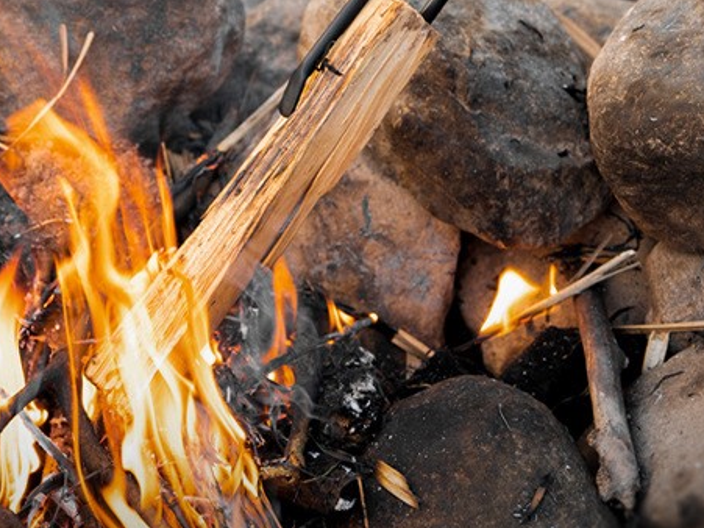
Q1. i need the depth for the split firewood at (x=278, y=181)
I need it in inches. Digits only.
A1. 42.1

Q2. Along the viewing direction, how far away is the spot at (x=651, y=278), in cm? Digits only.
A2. 113.3

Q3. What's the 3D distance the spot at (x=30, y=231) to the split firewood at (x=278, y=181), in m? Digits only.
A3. 0.217

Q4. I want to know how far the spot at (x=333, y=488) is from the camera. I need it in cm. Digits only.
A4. 101.8

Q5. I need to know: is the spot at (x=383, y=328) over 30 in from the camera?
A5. yep

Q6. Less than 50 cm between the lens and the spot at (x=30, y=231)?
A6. nope

